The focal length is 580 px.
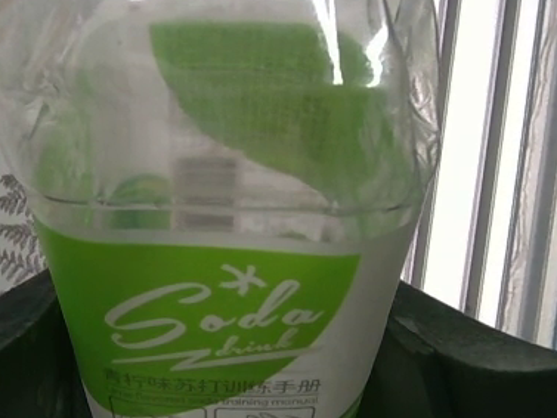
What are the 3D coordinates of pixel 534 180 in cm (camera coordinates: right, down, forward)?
(12.8, -1.5, 30.5)

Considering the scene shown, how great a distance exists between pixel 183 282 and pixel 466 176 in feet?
0.84

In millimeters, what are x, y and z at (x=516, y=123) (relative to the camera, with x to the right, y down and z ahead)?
(119, -44, 302)

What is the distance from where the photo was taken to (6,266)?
283 mm

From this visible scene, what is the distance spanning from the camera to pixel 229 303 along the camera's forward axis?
0.07 metres

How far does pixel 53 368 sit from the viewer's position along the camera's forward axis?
0.283ft

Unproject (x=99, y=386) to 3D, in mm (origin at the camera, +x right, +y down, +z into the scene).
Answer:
(-27, 27, 88)

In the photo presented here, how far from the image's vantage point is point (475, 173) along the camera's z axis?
0.30 meters

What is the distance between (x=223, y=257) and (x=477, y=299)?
265mm

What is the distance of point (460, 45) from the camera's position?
0.30m

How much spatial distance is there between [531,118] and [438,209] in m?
0.07

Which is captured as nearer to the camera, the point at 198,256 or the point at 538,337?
the point at 198,256

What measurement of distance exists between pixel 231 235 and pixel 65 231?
2.1 centimetres

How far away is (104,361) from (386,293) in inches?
1.63

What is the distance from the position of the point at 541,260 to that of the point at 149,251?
0.28m

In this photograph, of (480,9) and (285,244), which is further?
(480,9)

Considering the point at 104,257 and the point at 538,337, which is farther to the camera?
the point at 538,337

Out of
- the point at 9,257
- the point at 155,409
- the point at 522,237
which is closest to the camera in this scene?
the point at 155,409

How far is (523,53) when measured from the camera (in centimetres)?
29.9

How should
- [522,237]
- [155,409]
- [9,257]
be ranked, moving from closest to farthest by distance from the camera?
[155,409], [9,257], [522,237]

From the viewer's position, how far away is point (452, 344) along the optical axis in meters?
0.08

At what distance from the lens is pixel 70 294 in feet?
0.25

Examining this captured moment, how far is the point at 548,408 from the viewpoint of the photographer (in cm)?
5.1
